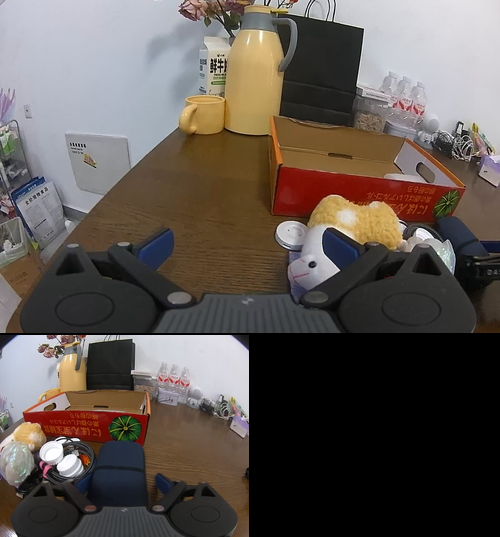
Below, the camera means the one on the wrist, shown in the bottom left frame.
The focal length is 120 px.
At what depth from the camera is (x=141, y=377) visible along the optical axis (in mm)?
468

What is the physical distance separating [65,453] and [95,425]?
0.076 metres

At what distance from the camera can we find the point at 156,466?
192 mm

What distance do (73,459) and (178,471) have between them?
0.173 meters

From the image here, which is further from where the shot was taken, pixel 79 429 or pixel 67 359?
pixel 67 359

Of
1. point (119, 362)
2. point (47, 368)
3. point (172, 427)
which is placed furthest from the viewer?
point (47, 368)

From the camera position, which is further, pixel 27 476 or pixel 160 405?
pixel 160 405

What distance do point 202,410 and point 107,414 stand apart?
23.45 inches

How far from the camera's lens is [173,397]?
496mm

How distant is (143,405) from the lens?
327mm

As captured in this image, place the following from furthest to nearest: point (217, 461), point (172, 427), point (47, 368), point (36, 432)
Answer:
point (47, 368) > point (172, 427) > point (217, 461) > point (36, 432)

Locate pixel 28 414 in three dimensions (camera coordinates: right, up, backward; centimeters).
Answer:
(-24.8, 8.4, -21.1)

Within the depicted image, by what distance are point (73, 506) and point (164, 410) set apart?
0.463m

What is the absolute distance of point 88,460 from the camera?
7.02 inches

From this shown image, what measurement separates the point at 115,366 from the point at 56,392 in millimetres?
328

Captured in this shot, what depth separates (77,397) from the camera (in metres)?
0.402

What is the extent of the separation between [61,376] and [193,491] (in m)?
0.617

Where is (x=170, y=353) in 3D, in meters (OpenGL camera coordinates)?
(0.256, 0.527, -0.452)

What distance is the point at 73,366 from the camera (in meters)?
0.390

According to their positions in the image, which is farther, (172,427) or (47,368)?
(47,368)

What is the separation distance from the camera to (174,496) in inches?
2.64

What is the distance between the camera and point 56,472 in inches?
5.91

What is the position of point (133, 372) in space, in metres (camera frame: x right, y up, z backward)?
(0.039, 0.339, -0.446)
